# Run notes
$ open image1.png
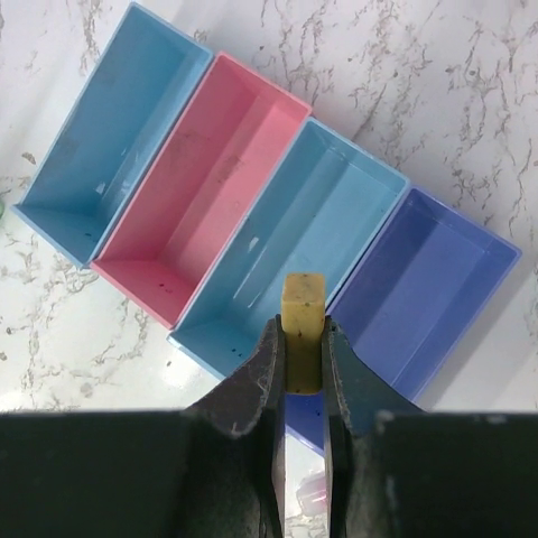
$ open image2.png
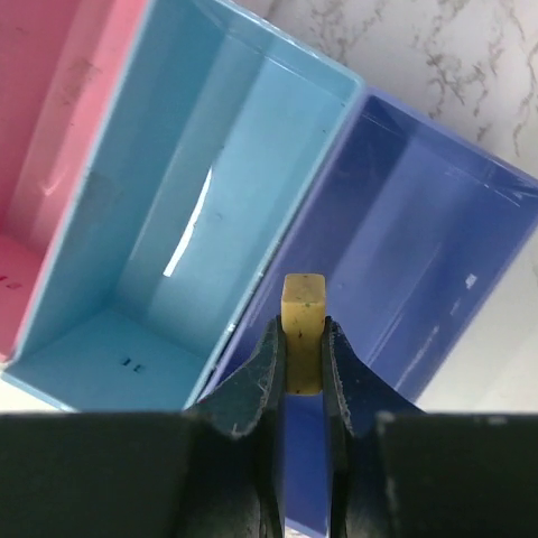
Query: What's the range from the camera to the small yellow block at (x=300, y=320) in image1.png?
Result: 5.1 inches
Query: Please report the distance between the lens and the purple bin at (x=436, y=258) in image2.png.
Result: 8.6 inches
